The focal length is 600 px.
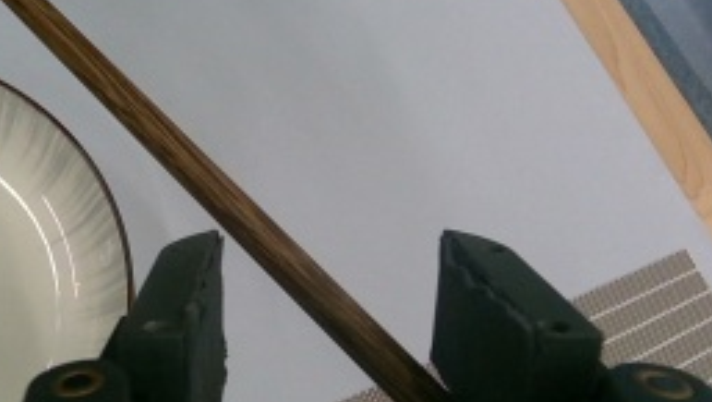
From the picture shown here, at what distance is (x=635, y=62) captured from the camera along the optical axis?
1.462 feet

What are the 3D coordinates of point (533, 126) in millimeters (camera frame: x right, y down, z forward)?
(96, -40, 352)

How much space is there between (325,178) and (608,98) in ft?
0.649

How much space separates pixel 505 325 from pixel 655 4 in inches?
73.89

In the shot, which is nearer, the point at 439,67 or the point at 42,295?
the point at 42,295

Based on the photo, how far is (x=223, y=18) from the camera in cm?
30.4

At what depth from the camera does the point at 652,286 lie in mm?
332

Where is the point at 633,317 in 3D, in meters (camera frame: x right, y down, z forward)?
(0.138, 0.059, 0.319)

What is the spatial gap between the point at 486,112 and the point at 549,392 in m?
0.282

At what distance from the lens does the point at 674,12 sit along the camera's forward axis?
168.8 cm

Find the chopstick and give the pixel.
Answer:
(247,225)

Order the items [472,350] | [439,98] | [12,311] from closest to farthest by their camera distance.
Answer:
[472,350] < [12,311] < [439,98]

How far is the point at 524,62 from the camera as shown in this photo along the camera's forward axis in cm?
37.2

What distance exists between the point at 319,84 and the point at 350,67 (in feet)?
0.072

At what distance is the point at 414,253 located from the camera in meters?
0.286

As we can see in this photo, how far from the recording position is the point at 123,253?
19.4 centimetres

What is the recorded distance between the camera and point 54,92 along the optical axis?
0.251 m

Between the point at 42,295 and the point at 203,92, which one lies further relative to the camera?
the point at 203,92
